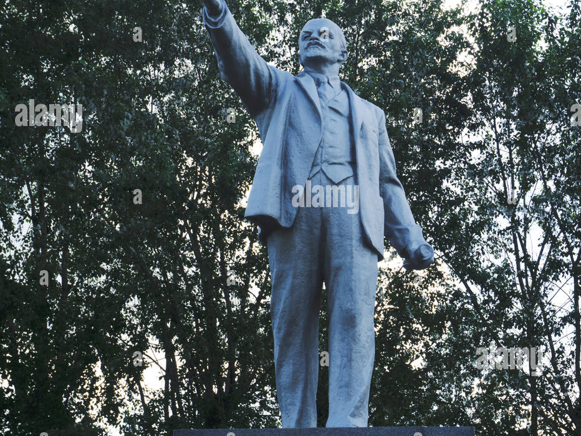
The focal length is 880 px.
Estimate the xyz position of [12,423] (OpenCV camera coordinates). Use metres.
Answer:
(-4.93, 3.64, 15.79)

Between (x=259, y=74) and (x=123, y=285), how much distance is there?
11.6 m

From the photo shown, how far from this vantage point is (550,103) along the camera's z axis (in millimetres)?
17502

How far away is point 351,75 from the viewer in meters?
17.3

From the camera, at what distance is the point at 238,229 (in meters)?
18.2

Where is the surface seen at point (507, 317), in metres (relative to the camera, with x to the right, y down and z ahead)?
(4.16, 1.90, 16.75)

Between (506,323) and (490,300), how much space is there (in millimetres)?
587

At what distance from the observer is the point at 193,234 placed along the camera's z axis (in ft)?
59.0

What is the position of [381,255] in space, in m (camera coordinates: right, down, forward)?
(0.62, 0.26, 6.00)

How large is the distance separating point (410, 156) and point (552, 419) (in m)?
5.83

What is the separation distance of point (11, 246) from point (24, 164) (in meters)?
1.57

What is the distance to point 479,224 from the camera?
17.3 meters

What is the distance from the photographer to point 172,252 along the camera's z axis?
1738 cm

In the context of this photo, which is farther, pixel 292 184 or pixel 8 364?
pixel 8 364

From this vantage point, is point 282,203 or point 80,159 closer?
point 282,203

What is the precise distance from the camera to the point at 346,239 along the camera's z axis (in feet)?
18.8

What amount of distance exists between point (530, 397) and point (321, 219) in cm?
1240

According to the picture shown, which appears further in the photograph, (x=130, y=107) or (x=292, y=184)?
(x=130, y=107)

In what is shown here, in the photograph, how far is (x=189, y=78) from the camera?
18.4 meters

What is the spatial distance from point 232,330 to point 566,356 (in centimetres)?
645

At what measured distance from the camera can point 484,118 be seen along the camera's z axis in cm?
1839
